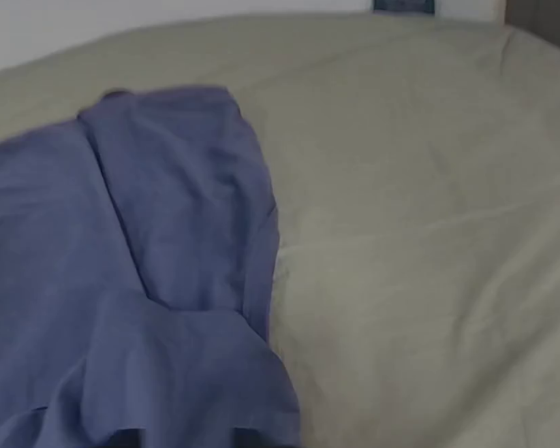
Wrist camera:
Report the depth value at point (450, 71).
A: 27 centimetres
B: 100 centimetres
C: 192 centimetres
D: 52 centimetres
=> D
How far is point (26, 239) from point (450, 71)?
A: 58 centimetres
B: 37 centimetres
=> A
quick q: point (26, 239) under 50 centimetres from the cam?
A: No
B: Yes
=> B
